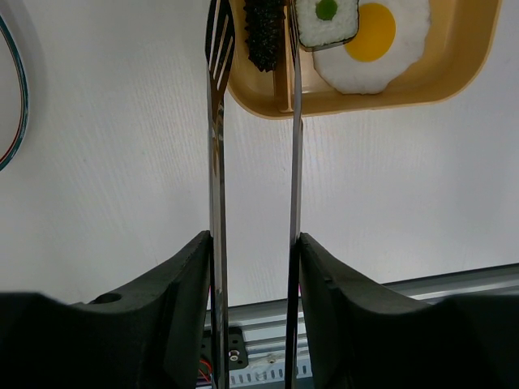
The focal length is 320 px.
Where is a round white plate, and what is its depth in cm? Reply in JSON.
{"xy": [13, 83], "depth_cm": 23.6}
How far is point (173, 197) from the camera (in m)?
0.300
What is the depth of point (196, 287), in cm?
10.5
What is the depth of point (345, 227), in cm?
33.1
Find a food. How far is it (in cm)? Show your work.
Position in the image: (327, 22)
Opposite edges: (298, 23), (358, 23)
Apparent size = 358 - 298 = 60 px
Physical size ≈ 4.0 cm
Depth = focal length × physical size / apparent size = 320 × 4.0 / 60 = 21.3 cm
